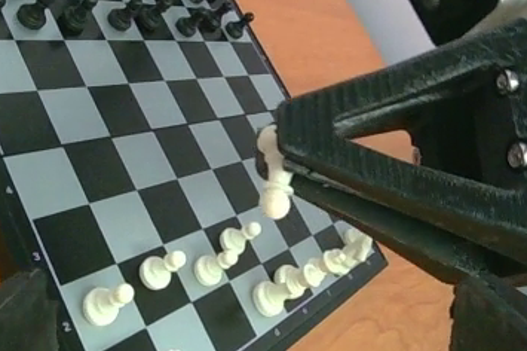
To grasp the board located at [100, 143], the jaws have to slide left.
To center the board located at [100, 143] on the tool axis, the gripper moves 8 centimeters left and 8 centimeters down.
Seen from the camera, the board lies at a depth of 30 centimeters.
